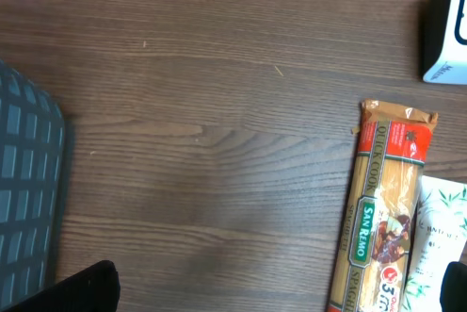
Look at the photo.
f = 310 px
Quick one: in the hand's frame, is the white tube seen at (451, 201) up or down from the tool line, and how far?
119 mm down
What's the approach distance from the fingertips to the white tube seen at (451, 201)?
238 mm
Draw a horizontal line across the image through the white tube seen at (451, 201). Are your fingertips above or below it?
below
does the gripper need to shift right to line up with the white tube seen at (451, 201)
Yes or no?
yes
